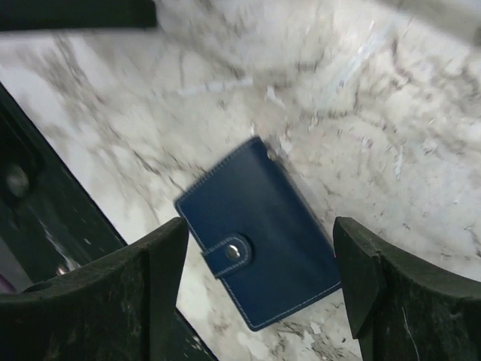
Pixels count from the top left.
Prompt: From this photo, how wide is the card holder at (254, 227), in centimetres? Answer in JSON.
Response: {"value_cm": 7.7}

